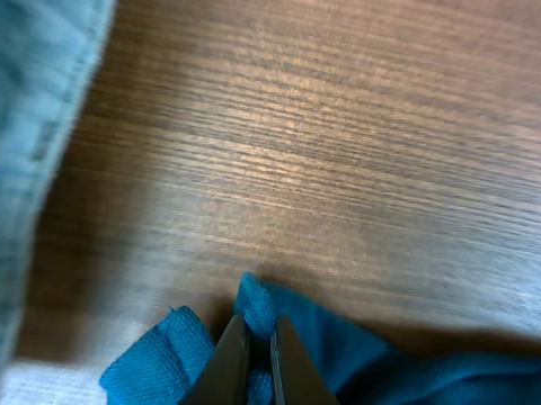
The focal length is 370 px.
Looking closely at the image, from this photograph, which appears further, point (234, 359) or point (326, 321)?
point (326, 321)

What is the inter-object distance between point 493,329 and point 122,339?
0.135 meters

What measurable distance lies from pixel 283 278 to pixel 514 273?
0.085m

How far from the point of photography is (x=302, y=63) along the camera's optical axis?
126 millimetres

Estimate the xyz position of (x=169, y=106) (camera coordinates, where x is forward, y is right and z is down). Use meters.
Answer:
(0.125, -0.035, -0.033)

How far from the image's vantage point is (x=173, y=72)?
124 mm

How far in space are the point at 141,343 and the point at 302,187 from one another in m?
0.073

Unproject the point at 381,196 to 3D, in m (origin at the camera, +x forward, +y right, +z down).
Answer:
(0.130, 0.039, -0.002)

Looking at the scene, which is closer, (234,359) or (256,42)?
(234,359)

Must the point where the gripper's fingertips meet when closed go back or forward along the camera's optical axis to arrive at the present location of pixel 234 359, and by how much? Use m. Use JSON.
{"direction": "back", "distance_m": 0.027}

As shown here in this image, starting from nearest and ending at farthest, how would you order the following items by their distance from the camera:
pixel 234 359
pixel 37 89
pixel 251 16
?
pixel 234 359 → pixel 37 89 → pixel 251 16

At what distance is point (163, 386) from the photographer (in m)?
0.107

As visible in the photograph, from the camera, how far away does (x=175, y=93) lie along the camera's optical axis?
125mm

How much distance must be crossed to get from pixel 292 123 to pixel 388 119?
0.034m

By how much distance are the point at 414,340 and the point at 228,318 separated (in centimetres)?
6.8

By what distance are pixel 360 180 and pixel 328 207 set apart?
0.58 inches

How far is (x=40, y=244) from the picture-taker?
125mm

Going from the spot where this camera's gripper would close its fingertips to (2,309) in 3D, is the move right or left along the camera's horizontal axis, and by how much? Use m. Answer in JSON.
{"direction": "left", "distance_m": 0.072}

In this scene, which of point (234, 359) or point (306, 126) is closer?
point (234, 359)

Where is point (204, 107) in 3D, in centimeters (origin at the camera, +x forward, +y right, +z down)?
(12.5, -2.3, -3.3)

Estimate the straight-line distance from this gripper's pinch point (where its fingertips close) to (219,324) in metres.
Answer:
0.039

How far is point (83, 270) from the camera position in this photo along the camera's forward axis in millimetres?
126

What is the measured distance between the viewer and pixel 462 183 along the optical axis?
13.2cm

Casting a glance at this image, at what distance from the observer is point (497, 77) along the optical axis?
130mm

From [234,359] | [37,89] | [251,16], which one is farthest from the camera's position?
[251,16]

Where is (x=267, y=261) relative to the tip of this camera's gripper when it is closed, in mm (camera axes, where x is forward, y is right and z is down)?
(34, 2, -13)

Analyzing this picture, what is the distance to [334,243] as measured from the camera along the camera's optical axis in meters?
0.130
